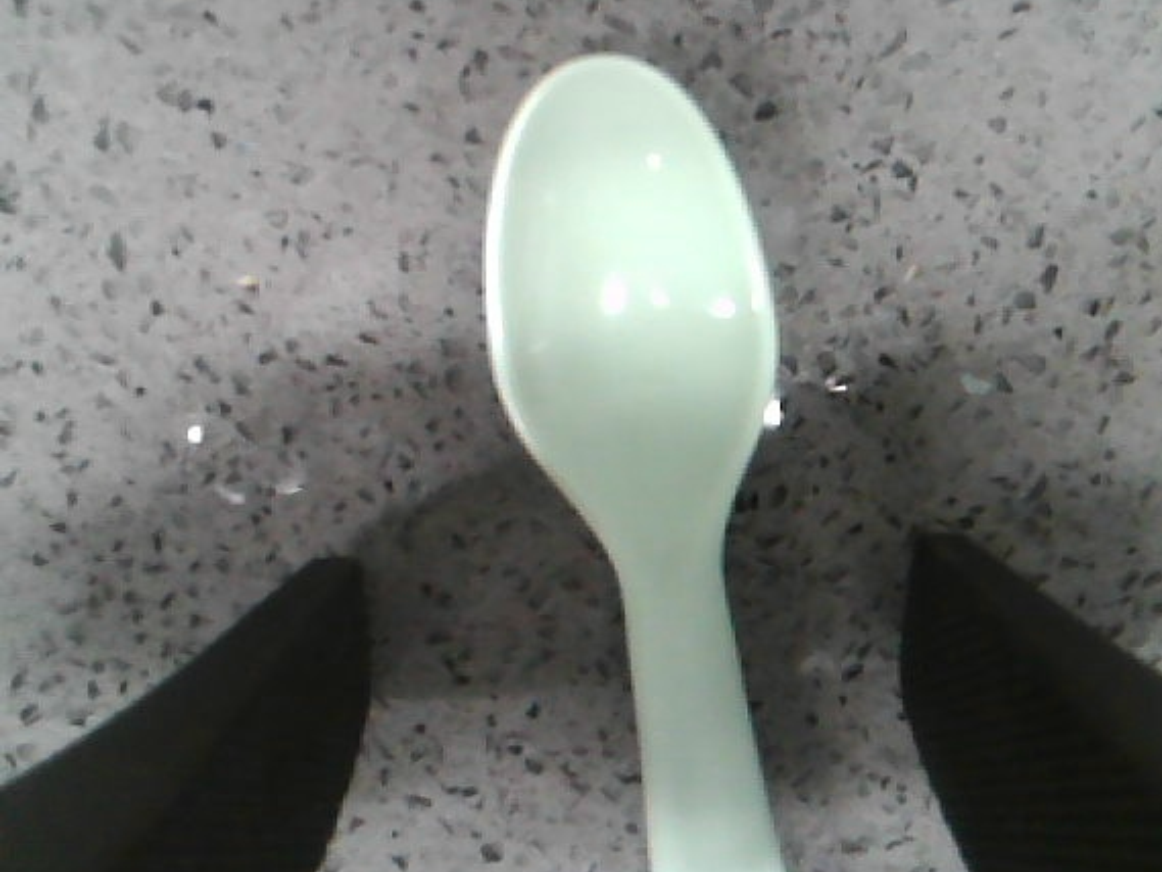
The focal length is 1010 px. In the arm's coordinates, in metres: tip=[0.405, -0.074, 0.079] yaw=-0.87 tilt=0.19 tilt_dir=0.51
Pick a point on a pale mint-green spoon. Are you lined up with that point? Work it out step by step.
Pale mint-green spoon: pixel (627, 299)
Where the gripper would land: (630, 614)
Gap right in the image ≈ 0.000 m
Gap up in the image ≈ 0.038 m
Image right, in the arm's axes = (cos(yaw), sin(yaw)) = (cos(-0.87), sin(-0.87)) = (0.645, -0.764)
Image up, in the arm's axes = (-sin(yaw), cos(yaw)) = (0.764, 0.645)
Move = gap right · image right + gap up · image up = 0.000 · (0.645, -0.764) + 0.038 · (0.764, 0.645) = (0.029, 0.025) m
Target = tip + move = (0.405, -0.074) + (0.029, 0.025) = (0.434, -0.049) m
Length of the move = √(0.029² + 0.025²) = 0.038 m
Lined up (within 0.02 m)? 0.038 ≥ 0.02, so no
